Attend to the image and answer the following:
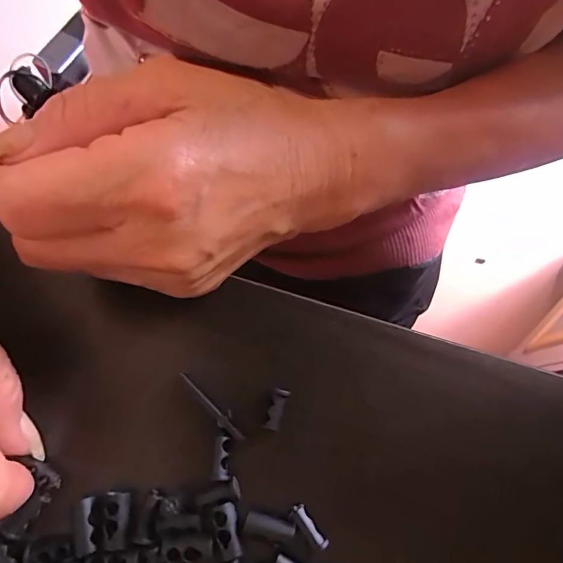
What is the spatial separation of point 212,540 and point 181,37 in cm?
25.6

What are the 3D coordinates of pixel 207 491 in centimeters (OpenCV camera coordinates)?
(-2.7, 7.7, 16.1)

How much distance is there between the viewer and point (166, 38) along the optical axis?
26.4 cm

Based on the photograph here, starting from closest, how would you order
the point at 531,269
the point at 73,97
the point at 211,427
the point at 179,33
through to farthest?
the point at 73,97, the point at 211,427, the point at 179,33, the point at 531,269

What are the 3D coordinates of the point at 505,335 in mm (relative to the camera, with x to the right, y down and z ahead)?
(586, 141, 1151)

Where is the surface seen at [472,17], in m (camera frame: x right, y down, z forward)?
(0.089, -0.122, 0.204)

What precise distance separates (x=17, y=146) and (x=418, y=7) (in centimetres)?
17.9

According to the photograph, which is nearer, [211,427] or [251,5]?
[211,427]

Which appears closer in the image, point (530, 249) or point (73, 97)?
point (73, 97)

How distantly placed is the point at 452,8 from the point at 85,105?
0.551ft

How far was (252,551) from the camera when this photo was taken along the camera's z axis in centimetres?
15.4

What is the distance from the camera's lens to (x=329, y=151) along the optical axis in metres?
0.172

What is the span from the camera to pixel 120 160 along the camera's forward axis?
0.409 feet

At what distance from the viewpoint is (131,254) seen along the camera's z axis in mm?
139

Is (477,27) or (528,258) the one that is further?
(528,258)

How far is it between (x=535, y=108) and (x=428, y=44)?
6.1 centimetres

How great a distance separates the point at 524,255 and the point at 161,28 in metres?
1.218

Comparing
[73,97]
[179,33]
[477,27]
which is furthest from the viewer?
[179,33]

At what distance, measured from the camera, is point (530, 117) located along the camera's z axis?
0.711 ft

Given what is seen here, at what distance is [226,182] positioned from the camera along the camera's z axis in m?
0.140

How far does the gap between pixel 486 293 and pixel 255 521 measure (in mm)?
1260

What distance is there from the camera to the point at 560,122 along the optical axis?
0.223 meters

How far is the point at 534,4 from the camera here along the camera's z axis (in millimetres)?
198
